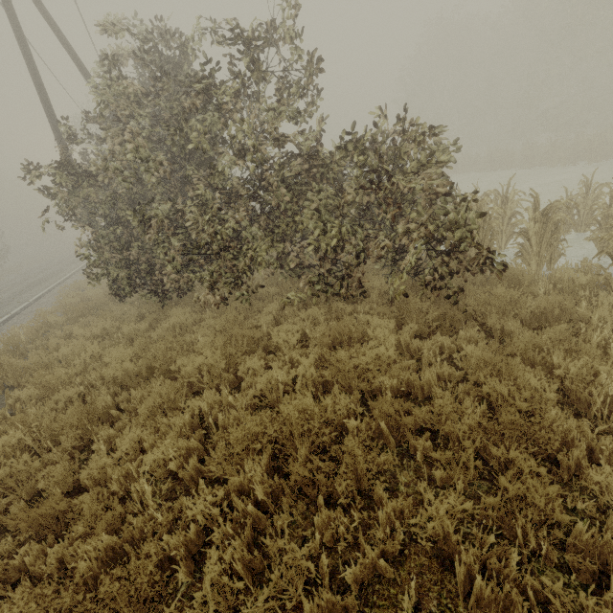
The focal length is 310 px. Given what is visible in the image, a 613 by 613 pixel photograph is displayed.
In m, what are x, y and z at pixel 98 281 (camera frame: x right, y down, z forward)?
(-5.69, -0.69, 8.38)

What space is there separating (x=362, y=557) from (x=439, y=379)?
2.55 m

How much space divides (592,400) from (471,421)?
1572 millimetres

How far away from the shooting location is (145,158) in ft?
18.0

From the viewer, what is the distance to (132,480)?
374 centimetres

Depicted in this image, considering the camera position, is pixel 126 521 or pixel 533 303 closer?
pixel 126 521

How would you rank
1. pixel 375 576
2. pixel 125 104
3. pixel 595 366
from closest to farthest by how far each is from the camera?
pixel 375 576 → pixel 595 366 → pixel 125 104

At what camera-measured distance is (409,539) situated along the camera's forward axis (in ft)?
8.47

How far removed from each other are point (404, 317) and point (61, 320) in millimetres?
10377

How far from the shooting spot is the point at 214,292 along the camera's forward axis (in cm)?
613

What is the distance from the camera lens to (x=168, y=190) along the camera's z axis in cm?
798

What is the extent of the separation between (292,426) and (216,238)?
3.92 metres

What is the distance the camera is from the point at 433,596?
222 centimetres

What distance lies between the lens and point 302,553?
213cm

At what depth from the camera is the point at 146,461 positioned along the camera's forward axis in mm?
3633

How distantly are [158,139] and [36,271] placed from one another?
28.6m

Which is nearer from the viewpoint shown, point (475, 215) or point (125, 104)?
point (475, 215)

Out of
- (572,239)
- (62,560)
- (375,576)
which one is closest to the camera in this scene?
(375,576)

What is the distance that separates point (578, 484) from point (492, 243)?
5.33 metres

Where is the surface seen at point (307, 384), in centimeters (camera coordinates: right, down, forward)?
(2, 111, 437)

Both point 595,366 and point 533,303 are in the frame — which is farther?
point 533,303

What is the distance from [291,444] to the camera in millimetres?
3359
